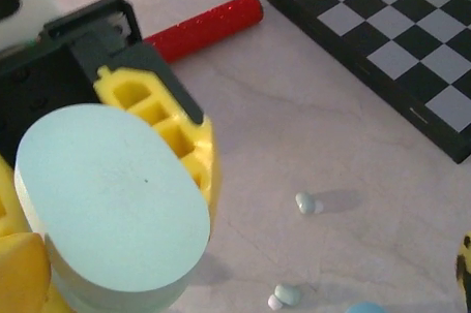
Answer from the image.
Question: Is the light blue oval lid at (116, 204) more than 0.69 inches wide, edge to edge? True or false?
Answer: True

